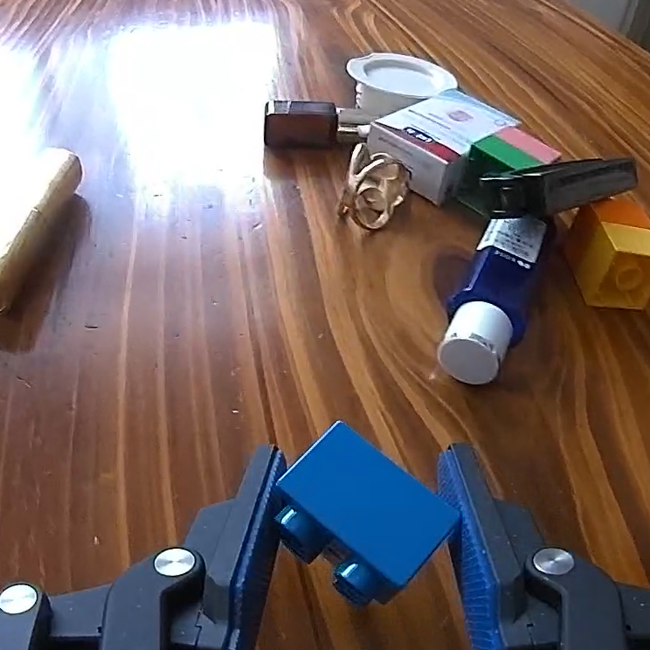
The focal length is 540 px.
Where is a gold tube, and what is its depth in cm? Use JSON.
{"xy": [9, 252], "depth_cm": 16.6}
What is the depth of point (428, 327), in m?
0.19
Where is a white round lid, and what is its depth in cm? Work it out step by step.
Location: (475, 342)
Edge pixels: (458, 379), (494, 305)
Size in the image = sqrt((494 - 458)**2 + (379 - 305)**2) = 82 px
Physical size ~ 2.7 cm
Depth = focal length * physical size / size in the image = 540 * 2.7 / 82 = 17.8 cm
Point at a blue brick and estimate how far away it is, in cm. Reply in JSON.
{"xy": [354, 504], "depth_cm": 9.6}
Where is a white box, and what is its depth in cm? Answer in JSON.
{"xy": [432, 138], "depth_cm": 23.7}
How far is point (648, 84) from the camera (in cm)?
46.5
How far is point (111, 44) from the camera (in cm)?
35.2
